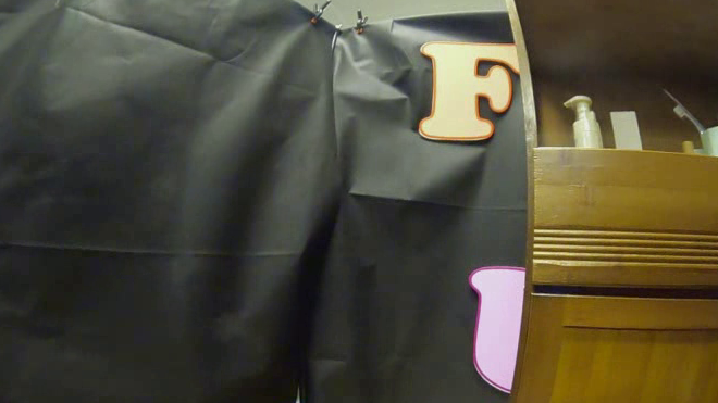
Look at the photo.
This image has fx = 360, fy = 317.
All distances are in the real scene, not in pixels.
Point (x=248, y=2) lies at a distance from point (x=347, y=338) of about 81.7 centimeters.
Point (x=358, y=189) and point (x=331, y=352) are 38.3 centimeters apart.
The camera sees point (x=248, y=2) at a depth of 59.2 centimeters.
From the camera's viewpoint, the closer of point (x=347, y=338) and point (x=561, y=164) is point (x=561, y=164).
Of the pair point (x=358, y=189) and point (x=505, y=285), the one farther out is point (x=358, y=189).
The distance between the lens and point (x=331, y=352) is 62.7 centimeters.
